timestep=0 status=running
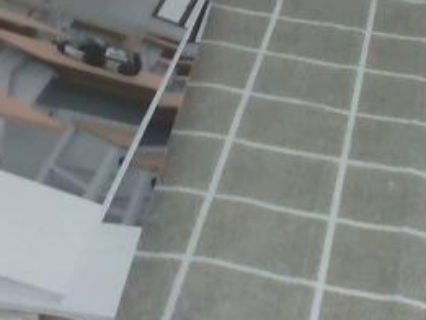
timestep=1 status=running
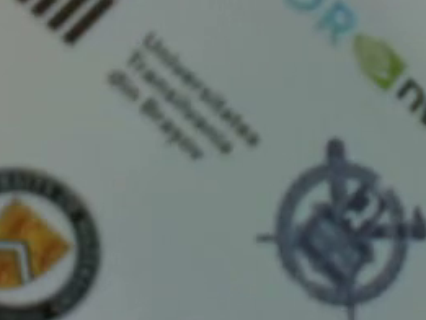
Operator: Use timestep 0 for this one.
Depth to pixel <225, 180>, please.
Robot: The depth is 41.0 centimetres.
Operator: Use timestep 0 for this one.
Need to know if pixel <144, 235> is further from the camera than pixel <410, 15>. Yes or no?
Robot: no
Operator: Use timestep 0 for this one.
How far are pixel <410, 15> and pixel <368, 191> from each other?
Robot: They're about 16.0 centimetres apart.
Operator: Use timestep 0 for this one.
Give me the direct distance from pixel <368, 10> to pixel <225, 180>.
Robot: It's about 17.5 centimetres.
